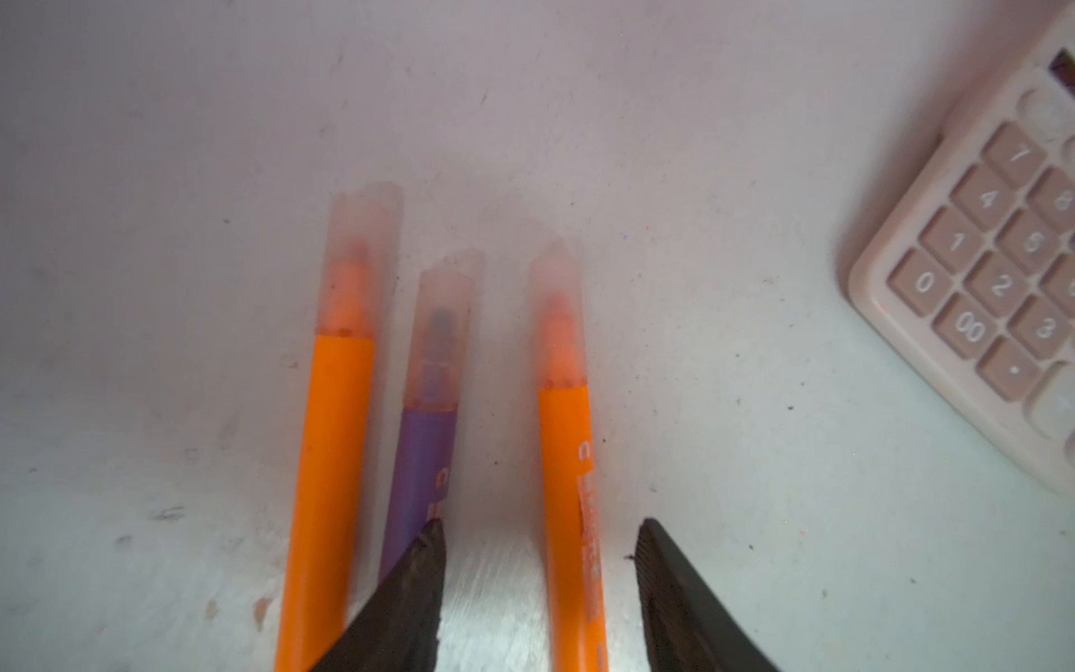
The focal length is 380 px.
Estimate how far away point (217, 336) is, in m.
0.10
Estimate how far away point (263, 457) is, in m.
0.10
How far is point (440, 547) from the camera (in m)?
0.09
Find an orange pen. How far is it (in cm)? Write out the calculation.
Position in the image: (576, 600)
Edges: (542, 459), (593, 456)
Span in pixels = sqrt((593 - 542)**2 + (459 - 456)**2) = 51 px
True span ~ 1.5 cm
Distance from the camera = focal length * true span / span in pixels = 380 * 1.5 / 51 = 11.2 cm
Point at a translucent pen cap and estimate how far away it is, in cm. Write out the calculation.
Position in the image: (554, 269)
Edges: (532, 316), (581, 313)
Span in pixels = sqrt((581 - 532)**2 + (316 - 313)**2) = 49 px
True span ~ 1.6 cm
Distance from the camera = focal length * true span / span in pixels = 380 * 1.6 / 49 = 12.4 cm
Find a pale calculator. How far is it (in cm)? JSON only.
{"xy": [961, 283], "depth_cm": 12.5}
